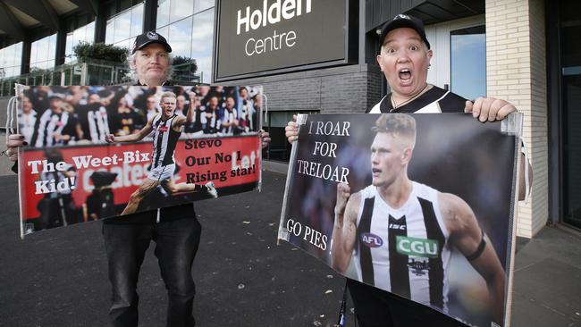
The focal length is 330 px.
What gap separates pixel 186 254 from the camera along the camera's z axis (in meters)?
2.24

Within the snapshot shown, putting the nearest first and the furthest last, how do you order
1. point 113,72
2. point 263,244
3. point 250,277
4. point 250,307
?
1. point 250,307
2. point 250,277
3. point 263,244
4. point 113,72

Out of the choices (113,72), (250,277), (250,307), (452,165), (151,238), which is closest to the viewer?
(452,165)

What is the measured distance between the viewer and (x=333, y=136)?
1.92m

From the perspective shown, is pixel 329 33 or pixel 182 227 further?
pixel 329 33

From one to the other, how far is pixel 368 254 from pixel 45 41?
39.4 metres

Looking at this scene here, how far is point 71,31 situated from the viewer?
28.8 meters

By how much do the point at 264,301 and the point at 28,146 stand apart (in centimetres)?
239

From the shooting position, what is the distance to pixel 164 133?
7.08 ft

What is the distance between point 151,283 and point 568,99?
6.54 meters

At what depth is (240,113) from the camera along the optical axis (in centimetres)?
243

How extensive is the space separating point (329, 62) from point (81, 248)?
7316 millimetres

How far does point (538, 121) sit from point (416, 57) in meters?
4.57

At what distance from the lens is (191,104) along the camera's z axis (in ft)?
7.35

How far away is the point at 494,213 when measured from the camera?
134 cm

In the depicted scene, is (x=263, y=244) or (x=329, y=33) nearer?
(x=263, y=244)

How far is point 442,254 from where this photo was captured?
56.6 inches

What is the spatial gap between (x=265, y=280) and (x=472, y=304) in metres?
2.65

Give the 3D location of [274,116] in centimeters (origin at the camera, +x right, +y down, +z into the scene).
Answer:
(-55, -165, 1155)

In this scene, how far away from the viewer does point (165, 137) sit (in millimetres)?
2164

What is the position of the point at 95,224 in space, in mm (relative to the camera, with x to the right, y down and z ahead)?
(-3459, 1084, 5801)

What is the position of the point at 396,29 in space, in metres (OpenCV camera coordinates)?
(0.54, -0.69, 1.68)

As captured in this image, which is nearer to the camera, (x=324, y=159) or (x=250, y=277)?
(x=324, y=159)
